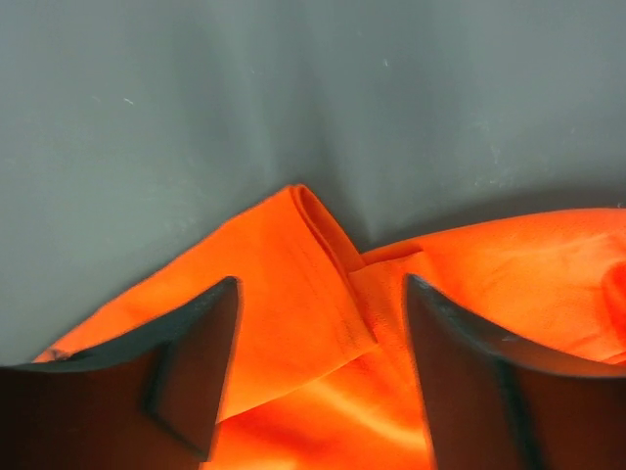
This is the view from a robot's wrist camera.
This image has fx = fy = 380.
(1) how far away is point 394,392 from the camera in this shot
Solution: 16.2 centimeters, roughly.
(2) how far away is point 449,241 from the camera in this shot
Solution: 16.7 centimeters, roughly.
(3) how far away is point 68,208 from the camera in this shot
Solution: 18.0 centimeters, roughly.
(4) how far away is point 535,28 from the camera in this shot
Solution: 15.0 centimeters, roughly.
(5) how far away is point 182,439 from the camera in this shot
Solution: 9.1 centimeters, roughly.
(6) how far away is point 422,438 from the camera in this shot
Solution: 16.3 centimeters, roughly.
